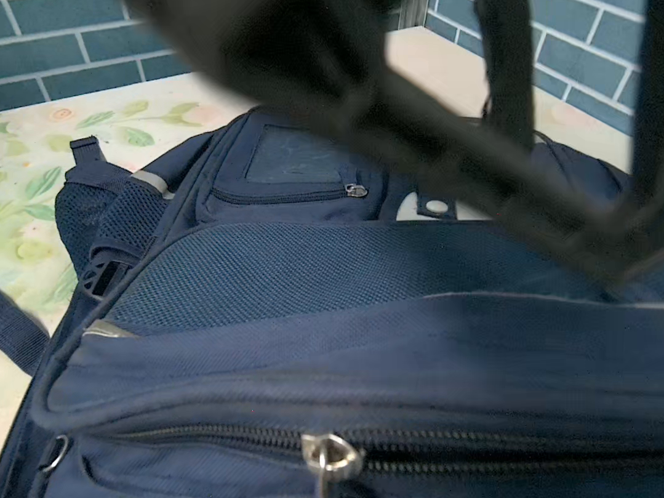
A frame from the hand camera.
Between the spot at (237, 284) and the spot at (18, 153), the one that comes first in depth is the spot at (237, 284).
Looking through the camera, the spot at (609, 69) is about 52.1 centimeters away.
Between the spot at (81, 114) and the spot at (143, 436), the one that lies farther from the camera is the spot at (81, 114).
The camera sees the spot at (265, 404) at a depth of 10.5 centimeters.
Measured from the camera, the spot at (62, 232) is 29.8 centimeters away.
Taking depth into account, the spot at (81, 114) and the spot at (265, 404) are 50.5 centimeters apart.
